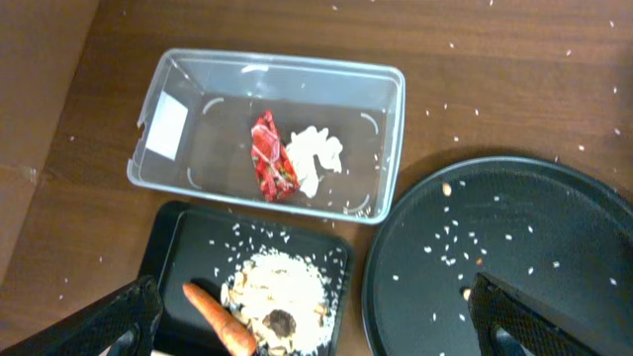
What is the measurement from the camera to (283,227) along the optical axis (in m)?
0.44

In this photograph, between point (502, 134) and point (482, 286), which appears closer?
point (482, 286)

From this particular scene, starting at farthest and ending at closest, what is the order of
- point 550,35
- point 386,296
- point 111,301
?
1. point 550,35
2. point 386,296
3. point 111,301

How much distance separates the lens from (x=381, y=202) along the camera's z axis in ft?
1.28

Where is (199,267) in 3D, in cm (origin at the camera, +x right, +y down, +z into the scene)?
(-16.3, 12.3, 44.4)

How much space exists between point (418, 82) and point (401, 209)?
7.59 inches

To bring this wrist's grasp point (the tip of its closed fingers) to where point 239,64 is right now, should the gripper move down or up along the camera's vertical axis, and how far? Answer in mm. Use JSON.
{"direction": "up", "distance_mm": 180}

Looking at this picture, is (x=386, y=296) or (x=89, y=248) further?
(x=89, y=248)

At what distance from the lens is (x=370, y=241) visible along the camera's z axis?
0.43 meters

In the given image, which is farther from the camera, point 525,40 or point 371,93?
point 525,40

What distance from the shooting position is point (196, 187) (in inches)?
18.69

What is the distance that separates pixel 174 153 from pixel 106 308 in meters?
0.43

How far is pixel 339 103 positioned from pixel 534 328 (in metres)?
0.41

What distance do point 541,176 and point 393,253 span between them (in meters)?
0.22

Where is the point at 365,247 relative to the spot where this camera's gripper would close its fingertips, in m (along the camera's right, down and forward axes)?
(0.066, 0.058, 0.331)

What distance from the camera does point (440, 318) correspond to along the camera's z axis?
1.301 ft

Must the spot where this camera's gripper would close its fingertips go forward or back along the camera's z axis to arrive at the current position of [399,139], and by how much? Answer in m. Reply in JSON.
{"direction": "forward", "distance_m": 0.273}

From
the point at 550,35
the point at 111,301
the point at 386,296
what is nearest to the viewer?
the point at 111,301

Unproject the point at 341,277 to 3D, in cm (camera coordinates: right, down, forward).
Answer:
(3.3, 12.9, 42.2)

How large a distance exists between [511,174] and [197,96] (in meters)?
0.46

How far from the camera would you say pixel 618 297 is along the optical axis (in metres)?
0.38

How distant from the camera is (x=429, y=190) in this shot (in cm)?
42.7

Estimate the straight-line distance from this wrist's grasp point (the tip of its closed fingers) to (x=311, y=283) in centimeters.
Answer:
34.4

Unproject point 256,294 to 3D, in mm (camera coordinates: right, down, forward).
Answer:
(-80, 153, 426)

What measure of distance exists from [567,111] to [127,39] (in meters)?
0.70

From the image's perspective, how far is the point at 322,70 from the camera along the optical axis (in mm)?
385

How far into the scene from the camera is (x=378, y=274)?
0.41m
